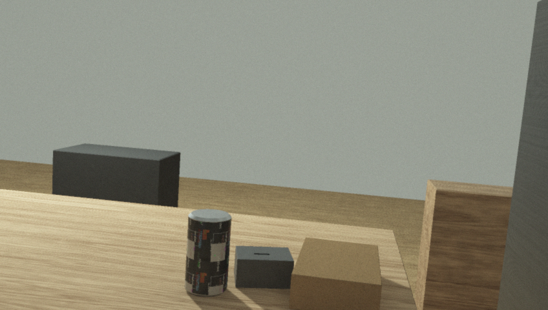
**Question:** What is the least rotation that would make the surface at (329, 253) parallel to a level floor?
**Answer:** 0°

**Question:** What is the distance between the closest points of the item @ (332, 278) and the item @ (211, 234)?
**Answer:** 0.10m

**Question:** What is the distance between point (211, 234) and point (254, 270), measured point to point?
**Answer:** 0.11m

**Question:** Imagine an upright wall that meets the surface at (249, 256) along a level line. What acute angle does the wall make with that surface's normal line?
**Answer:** 1°

